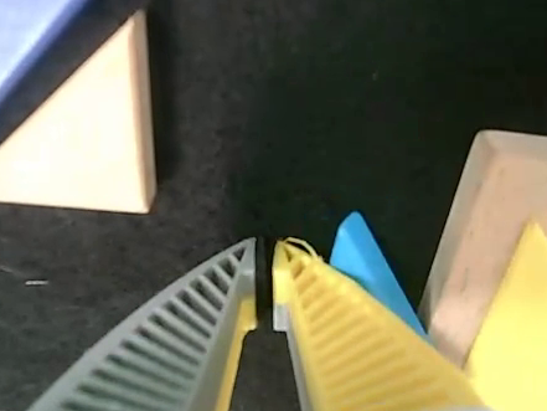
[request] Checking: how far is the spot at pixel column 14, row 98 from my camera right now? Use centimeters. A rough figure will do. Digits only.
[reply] 9
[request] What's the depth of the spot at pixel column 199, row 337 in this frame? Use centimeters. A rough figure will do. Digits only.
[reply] 10
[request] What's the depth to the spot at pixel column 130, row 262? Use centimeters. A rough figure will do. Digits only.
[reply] 12
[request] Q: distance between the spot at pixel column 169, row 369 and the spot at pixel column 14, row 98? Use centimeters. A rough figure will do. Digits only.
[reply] 5
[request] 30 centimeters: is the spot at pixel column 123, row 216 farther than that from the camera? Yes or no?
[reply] no
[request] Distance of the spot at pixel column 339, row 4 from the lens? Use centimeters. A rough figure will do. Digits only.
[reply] 8
